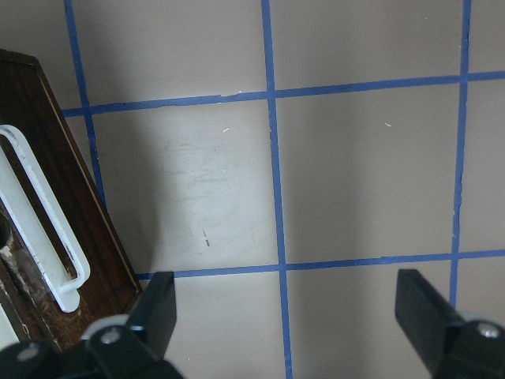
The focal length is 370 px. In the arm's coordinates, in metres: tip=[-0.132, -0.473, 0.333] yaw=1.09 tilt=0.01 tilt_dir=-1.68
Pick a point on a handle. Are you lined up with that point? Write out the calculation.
Handle: pixel (64, 287)
Going straight down, the gripper lands at: (275, 165)
Gap right in the image ≈ -0.203 m
Gap up in the image ≈ -0.091 m
Image right, in the arm's axes = (cos(yaw), sin(yaw)) = (cos(1.09), sin(1.09)) = (0.462, 0.887)
Image up, in the arm's axes = (-sin(yaw), cos(yaw)) = (-0.887, 0.462)
Move = gap right · image right + gap up · image up = -0.203 · (0.462, 0.887) + (-0.091) · (-0.887, 0.462) = (-0.013, -0.222) m
New position = tip + move = (-0.132, -0.473) + (-0.013, -0.222) = (-0.145, -0.695) m
Distance to move = √((-0.013)² + (-0.222)²) = 0.222 m
Lined up (within 0.02 m)? 0.222 ≥ 0.02, so no
